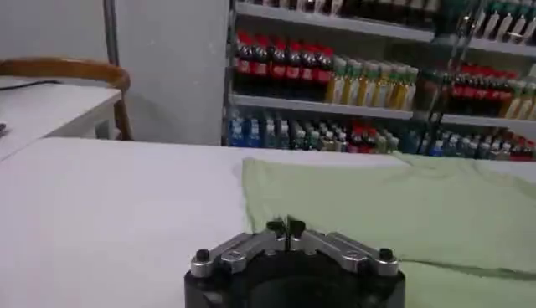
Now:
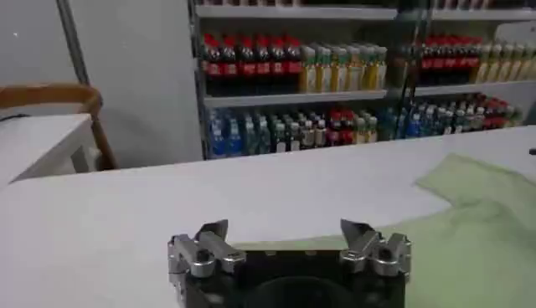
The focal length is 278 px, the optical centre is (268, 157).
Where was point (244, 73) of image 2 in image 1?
[273, 74]
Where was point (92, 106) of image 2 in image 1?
[120, 86]
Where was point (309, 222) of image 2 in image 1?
[338, 219]
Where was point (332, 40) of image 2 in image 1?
[363, 55]
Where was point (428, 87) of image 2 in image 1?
[456, 115]
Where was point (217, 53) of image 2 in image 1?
[249, 51]
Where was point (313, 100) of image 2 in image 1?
[338, 111]
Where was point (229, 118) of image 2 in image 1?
[251, 118]
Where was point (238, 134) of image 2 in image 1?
[258, 134]
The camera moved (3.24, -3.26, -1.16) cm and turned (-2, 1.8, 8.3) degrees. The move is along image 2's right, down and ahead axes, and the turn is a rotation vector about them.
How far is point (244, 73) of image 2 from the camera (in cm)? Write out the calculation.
Match in image 1: (273, 74)
Lens distortion: small
With the camera's turn undone = (273, 74) rotated by (2, -1.8, -8.3) degrees = (251, 64)
Parallax in y = 64 − 73 = -9 px, too small to triangulate
Depth by eye ≈ 118.6 cm
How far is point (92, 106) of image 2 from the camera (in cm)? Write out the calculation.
Match in image 1: (120, 86)
Lens distortion: small
With the camera's turn undone = (120, 86) rotated by (2, -1.8, -8.3) degrees = (98, 98)
Parallax in y = 98 − 106 = -8 px, too small to triangulate
Depth by eye ≈ 111.2 cm
